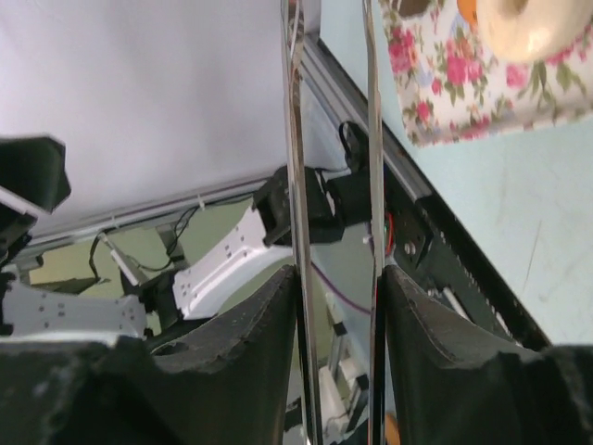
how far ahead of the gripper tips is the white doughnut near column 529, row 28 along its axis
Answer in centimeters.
Still 12.5cm.

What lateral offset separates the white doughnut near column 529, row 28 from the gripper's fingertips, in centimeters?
About 9.8cm right, I think.

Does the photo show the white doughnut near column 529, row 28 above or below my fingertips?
In the photo, the white doughnut near column 529, row 28 is above the fingertips.

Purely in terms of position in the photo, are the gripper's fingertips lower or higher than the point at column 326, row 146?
In the photo, the gripper's fingertips appear lower than the point at column 326, row 146.

